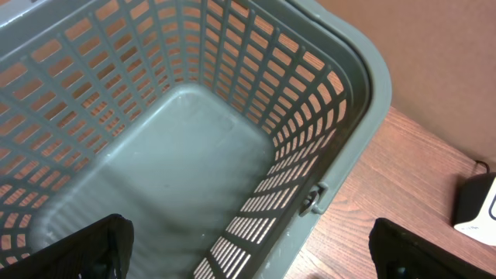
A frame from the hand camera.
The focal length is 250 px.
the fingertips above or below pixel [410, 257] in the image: above
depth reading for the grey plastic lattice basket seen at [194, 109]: 0.465 m
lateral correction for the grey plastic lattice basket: left 0.101 m
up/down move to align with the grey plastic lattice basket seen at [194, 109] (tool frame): down 0.082 m
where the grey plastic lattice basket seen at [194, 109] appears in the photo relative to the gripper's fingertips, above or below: above
